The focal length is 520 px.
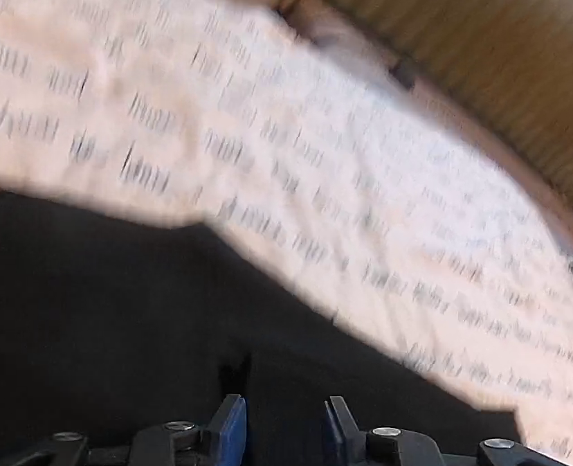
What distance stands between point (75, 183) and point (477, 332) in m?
0.35

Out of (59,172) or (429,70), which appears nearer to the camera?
(59,172)

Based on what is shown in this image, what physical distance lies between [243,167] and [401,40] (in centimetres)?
124.8

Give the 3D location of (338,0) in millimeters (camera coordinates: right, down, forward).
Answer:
(139, -651, 1320)

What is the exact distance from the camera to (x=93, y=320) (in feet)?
0.63

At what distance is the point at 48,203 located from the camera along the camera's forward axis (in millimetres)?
205

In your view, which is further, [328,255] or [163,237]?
[328,255]

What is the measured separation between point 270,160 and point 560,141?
1775 millimetres

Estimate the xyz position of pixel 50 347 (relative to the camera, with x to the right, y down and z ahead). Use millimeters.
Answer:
(-88, 41, 172)

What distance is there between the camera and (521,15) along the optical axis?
139.3 cm

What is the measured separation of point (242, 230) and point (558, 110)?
1763 mm

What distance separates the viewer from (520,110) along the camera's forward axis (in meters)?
1.66

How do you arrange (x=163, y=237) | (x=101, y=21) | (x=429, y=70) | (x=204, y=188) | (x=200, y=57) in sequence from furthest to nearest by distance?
(x=429, y=70), (x=200, y=57), (x=101, y=21), (x=204, y=188), (x=163, y=237)

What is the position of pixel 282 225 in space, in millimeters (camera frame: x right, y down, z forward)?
(-3, -5, 344)

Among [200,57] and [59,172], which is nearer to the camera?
[59,172]

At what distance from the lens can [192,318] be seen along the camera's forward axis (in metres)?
0.22

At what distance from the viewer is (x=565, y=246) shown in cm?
127.3

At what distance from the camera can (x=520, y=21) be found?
1.41 metres

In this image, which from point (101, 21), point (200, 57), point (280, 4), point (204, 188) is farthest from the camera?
point (280, 4)

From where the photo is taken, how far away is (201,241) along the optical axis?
254 millimetres

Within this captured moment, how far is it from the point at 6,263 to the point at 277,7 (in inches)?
48.25

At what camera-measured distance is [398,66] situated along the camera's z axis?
118.7cm

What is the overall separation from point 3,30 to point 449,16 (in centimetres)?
138.6
